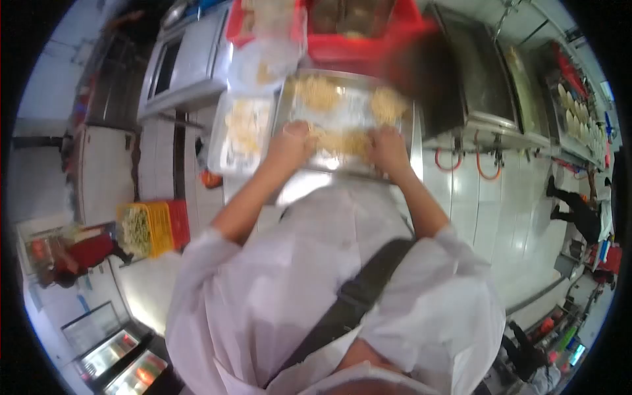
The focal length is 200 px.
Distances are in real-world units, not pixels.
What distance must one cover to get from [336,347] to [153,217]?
5.248 feet

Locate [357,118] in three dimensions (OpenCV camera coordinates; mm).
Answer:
(107, -214, 519)

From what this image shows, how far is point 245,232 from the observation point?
369mm

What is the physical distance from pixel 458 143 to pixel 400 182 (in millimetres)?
704

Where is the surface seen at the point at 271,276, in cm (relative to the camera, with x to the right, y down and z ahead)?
(-4.6, 7.8, 18.5)

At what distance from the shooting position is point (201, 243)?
326 millimetres

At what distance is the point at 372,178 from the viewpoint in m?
0.54

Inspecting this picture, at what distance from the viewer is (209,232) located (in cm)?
34.5

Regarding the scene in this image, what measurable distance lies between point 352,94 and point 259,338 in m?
0.59

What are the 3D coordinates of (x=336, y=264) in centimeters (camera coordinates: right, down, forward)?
(2.0, 7.1, 20.4)

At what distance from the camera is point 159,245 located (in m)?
1.16

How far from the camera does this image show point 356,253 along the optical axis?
0.22m

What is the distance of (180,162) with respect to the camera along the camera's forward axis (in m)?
1.51

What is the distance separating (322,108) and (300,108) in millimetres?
62

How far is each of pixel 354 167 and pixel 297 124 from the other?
20.3 centimetres

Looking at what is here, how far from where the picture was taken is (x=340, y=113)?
0.52 m

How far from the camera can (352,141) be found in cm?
51.2

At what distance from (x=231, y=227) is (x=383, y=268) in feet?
0.96
